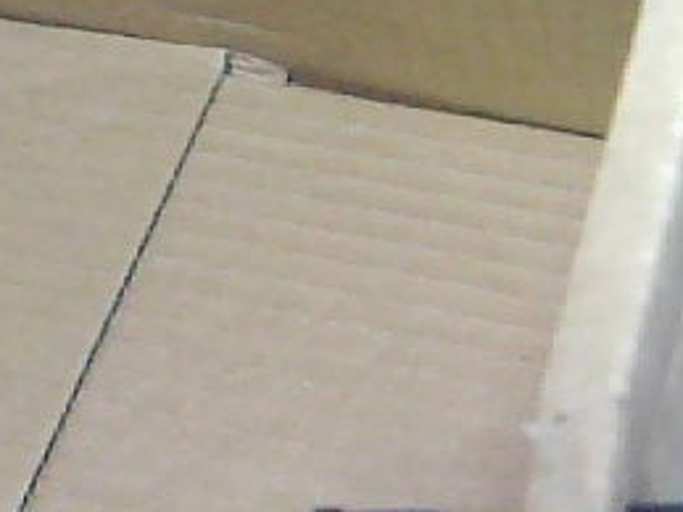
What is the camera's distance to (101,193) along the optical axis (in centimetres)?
37.0

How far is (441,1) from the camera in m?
0.31

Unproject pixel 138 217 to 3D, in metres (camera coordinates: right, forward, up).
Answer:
(-0.054, 0.366, 0.010)

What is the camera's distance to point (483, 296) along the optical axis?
0.33m

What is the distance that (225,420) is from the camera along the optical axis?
1.046ft

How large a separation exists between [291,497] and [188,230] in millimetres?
89

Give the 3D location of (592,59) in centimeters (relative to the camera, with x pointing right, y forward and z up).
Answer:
(6.1, 31.7, 4.9)

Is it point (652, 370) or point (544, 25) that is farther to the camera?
point (544, 25)

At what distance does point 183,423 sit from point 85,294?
0.05 m

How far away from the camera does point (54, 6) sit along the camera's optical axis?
1.240 feet

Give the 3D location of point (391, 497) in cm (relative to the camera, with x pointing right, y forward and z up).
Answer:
(1.1, 29.9, -5.5)

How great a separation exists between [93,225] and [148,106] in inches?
1.48

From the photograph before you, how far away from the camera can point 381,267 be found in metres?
0.34

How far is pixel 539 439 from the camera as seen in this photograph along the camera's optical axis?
0.10 meters

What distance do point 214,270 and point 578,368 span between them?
0.26 metres

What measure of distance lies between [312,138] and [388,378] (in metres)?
0.07

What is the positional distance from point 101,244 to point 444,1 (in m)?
0.12

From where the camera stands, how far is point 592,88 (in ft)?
1.08

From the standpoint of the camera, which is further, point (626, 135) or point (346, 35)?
point (346, 35)

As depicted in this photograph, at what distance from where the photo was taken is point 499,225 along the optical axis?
13.22 inches

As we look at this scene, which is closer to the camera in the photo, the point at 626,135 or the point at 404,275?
the point at 626,135
